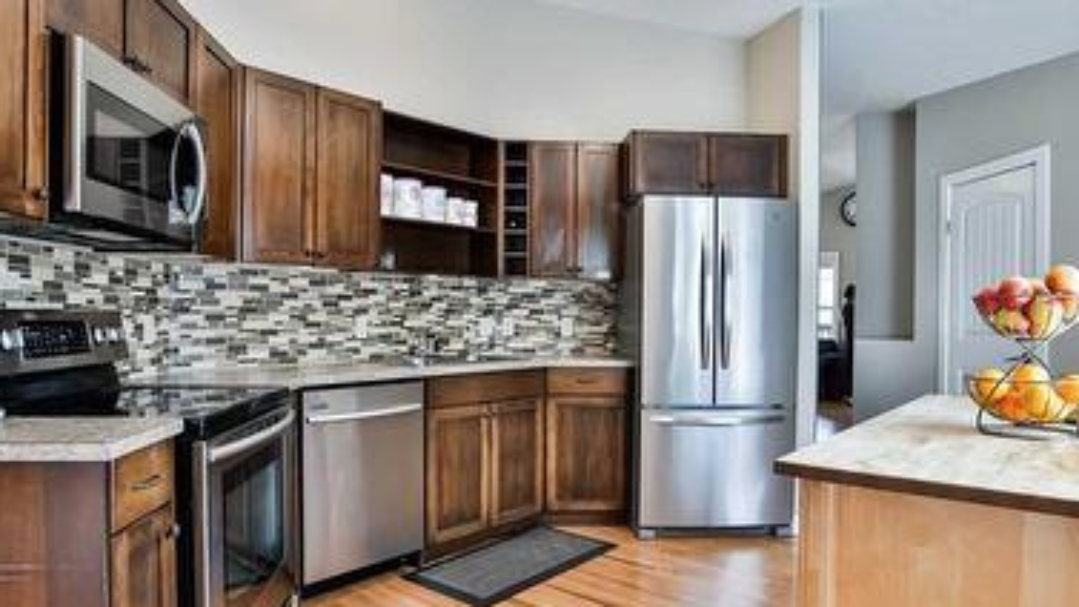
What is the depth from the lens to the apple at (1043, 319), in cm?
150.9
